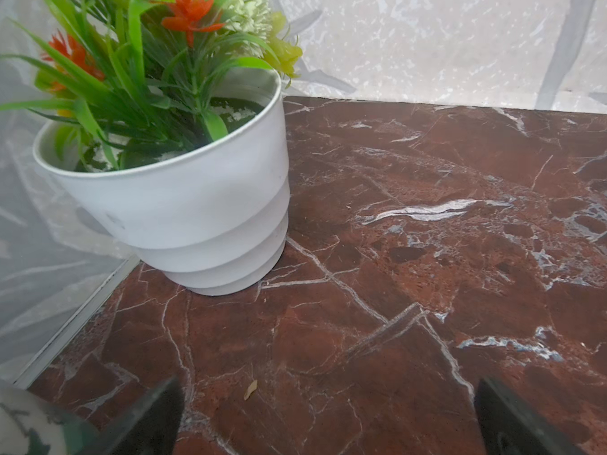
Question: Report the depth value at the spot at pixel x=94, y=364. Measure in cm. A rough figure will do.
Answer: 21 centimeters

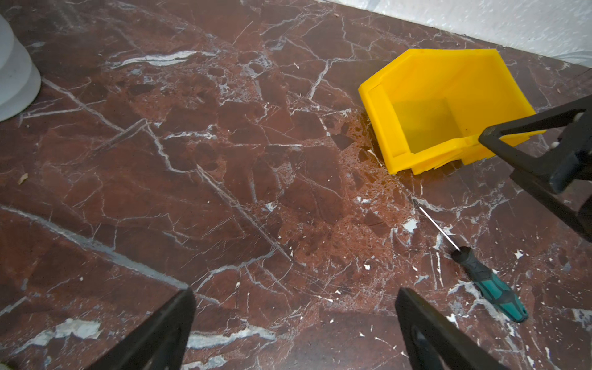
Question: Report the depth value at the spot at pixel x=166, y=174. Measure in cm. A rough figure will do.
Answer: 22 centimeters

